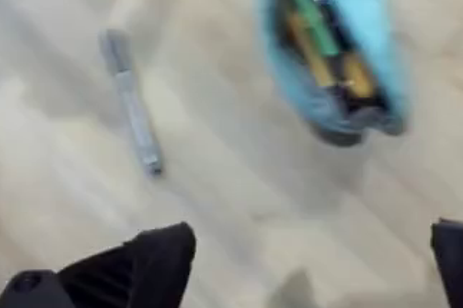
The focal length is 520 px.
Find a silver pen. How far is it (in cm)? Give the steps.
Position in the image: (113, 42)
Endpoints: (110, 31), (152, 174)
Size in pixels = √((152 − 110)² + (174 − 31)²) = 149 px
Physical size ≈ 14.1 cm
Depth = focal length × physical size / size in pixels = 520 × 14.1 / 149 = 49.2 cm
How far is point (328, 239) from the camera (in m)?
0.457
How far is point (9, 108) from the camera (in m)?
0.489
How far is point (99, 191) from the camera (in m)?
0.475
